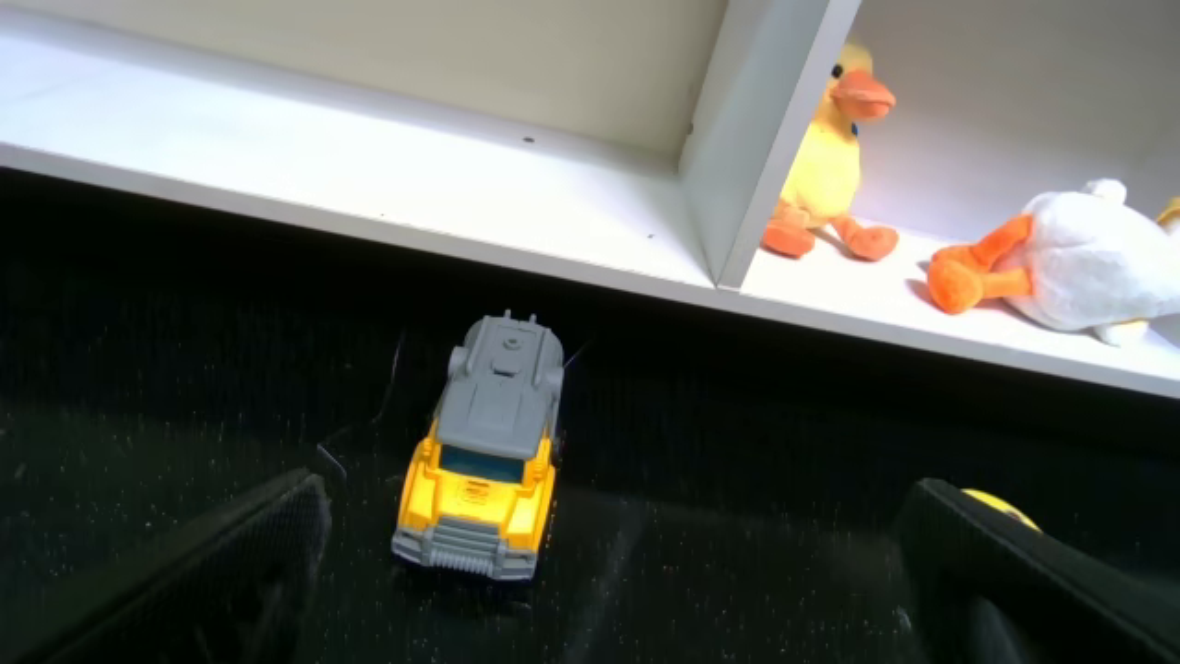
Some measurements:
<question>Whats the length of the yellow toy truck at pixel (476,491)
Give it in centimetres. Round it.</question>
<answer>11 centimetres</answer>
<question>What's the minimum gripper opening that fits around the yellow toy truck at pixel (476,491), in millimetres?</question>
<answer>50 millimetres</answer>
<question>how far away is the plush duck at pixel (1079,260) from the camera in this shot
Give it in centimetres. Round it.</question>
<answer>32 centimetres</answer>
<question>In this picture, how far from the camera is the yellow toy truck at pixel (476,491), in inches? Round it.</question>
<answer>9 inches</answer>
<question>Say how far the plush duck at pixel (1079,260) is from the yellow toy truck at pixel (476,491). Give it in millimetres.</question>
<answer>336 millimetres</answer>
